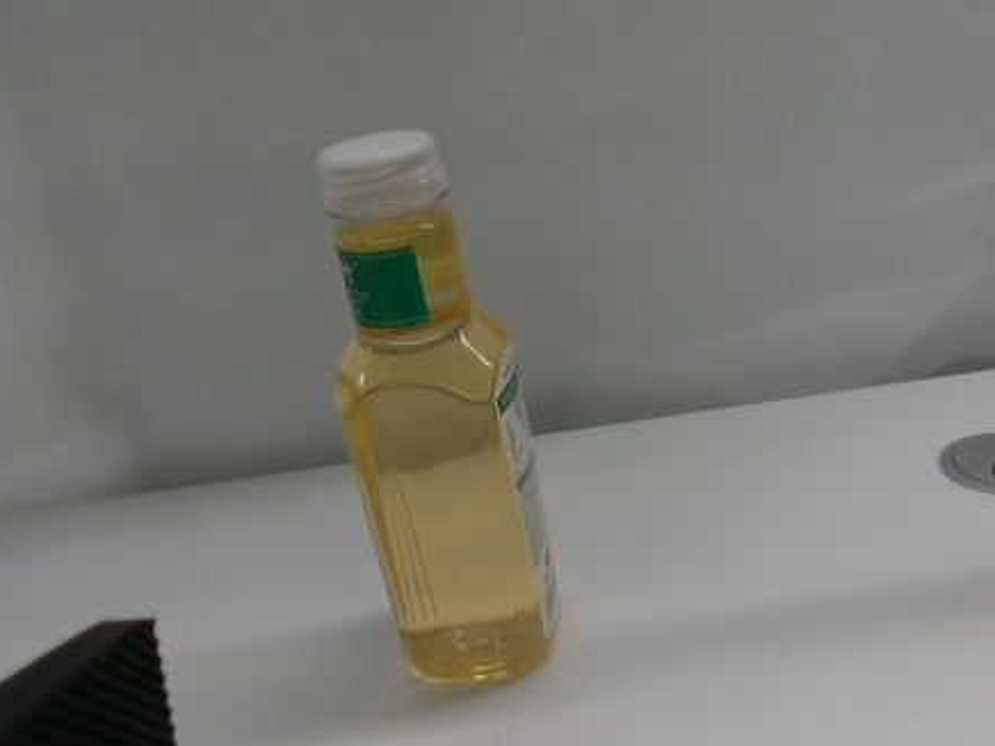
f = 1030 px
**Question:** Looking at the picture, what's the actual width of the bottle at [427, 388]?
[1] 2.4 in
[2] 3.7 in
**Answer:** [1] 2.4 in

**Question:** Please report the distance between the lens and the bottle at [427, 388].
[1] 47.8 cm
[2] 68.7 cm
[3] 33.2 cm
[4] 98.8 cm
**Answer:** [3] 33.2 cm

